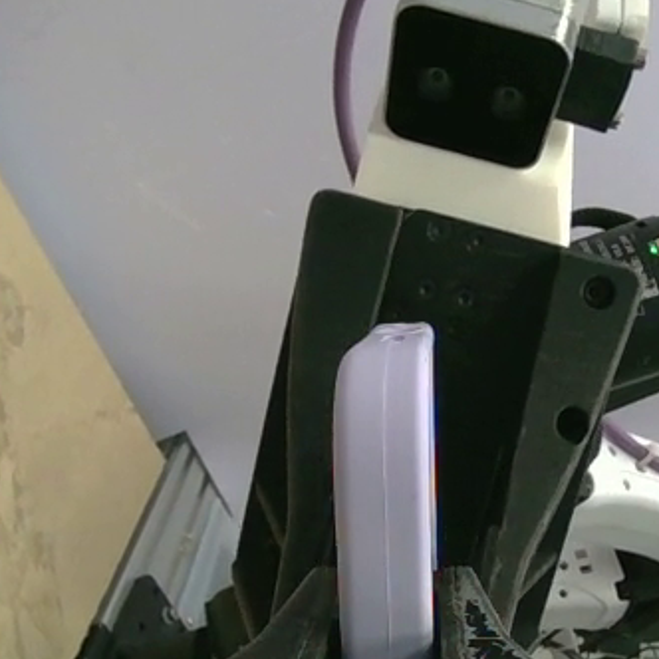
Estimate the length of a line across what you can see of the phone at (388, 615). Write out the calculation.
Actual size ~ 1.1 cm
Edges: (340, 617), (433, 615)
Size in the image = sqrt((433 - 340)**2 + (617 - 615)**2) = 93 px
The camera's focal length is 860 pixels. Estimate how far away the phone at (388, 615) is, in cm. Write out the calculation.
Depth = focal length * actual size / size in the image = 860 * 1.1 / 93 = 10.2 cm
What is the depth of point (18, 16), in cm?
62.2
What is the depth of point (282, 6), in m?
0.630
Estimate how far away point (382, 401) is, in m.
0.108
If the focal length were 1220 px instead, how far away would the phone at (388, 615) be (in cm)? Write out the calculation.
Depth = focal length * actual size / size in the image = 1220 * 1.1 / 93 = 14.4 cm
